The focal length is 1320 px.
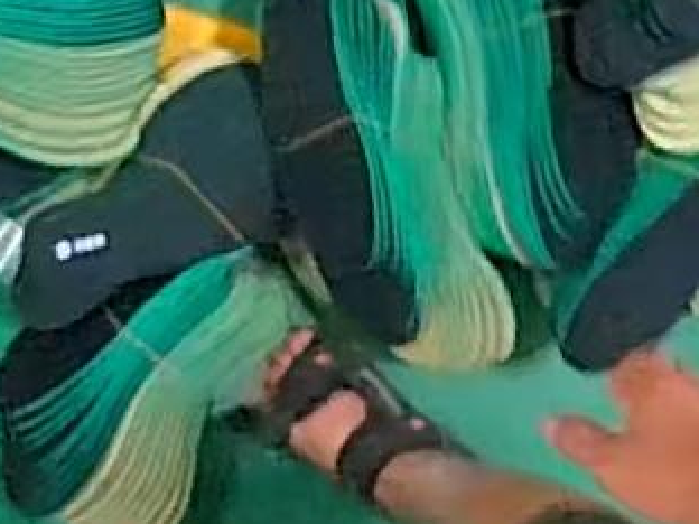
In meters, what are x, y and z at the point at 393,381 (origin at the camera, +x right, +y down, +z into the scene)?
(0.035, 0.099, 1.098)

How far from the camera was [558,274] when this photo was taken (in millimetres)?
1062

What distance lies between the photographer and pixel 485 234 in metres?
1.043

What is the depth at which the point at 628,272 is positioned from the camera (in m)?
1.067

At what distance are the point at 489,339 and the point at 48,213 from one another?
37.0cm

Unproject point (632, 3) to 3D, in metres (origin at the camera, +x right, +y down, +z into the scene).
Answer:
(0.208, -0.191, 1.014)

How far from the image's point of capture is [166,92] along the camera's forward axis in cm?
104.4

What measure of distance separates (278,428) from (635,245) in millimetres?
320

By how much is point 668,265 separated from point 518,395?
0.513 ft

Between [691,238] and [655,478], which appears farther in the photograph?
[691,238]

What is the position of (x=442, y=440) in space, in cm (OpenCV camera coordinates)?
(7.6, 14.7, 109.5)

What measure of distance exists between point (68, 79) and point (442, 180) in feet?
0.992

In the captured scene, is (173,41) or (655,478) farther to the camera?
(173,41)

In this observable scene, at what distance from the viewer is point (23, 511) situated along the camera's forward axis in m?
1.098

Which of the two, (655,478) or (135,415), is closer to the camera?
(655,478)

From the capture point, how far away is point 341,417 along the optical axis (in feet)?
3.546

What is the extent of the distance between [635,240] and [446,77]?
0.194 m

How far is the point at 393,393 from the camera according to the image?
3.592 ft

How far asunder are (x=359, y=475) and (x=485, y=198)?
9.82 inches

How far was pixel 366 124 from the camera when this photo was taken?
979 millimetres

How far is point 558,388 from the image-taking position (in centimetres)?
109.2
